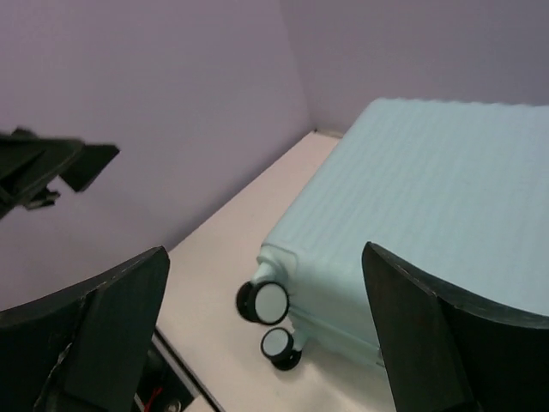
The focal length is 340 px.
- Report the depth value at the surface at (188, 100). (Unit: millimeters)
- 800mm
- Please tell me the depth of the surface at (177, 81) as seen from the camera. (Unit: millimeters)
- 768mm
- the surface at (186, 39) further than 600mm from cam
(Y/N)
- Y
- How far apart, point to point, are the surface at (360, 81) and the surface at (279, 276), in millimeters?
- 644mm
- please estimate depth for the surface at (451, 93)
(Unit: millimeters)
- 732mm
- What is the depth value of the surface at (360, 81), in millimeters?
- 876mm
- Is the surface at (279, 276) in excess of 620mm from the lens? (Y/N)
- N
- Give the depth of the surface at (296, 336) relative to the camera. (Unit: millimeters)
- 549mm
